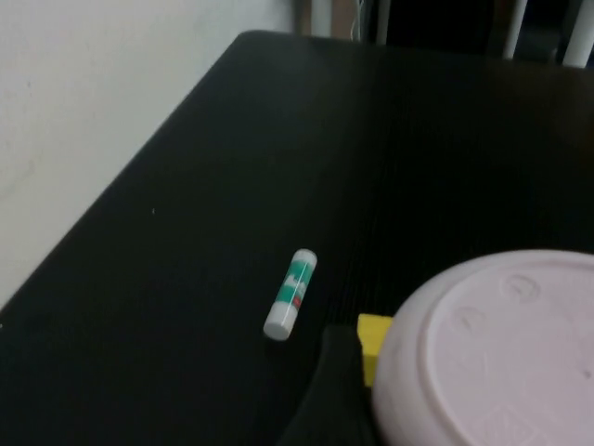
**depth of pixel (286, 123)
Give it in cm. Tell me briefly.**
Pixel (286, 123) has a depth from the camera of 68 centimetres.

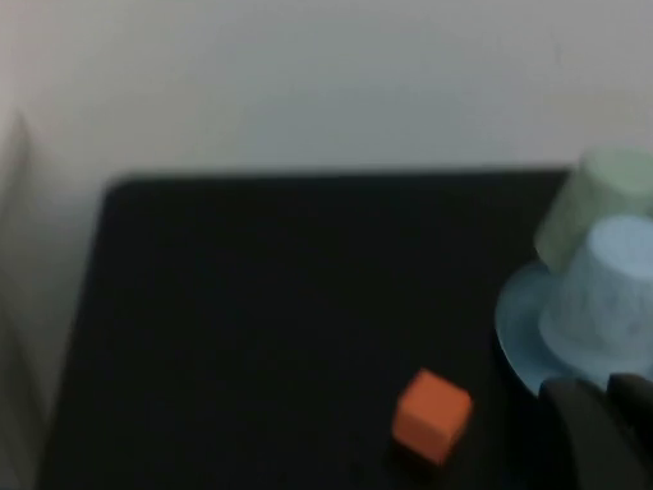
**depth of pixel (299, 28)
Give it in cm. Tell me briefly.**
Pixel (299, 28) has a depth from the camera of 59 centimetres.

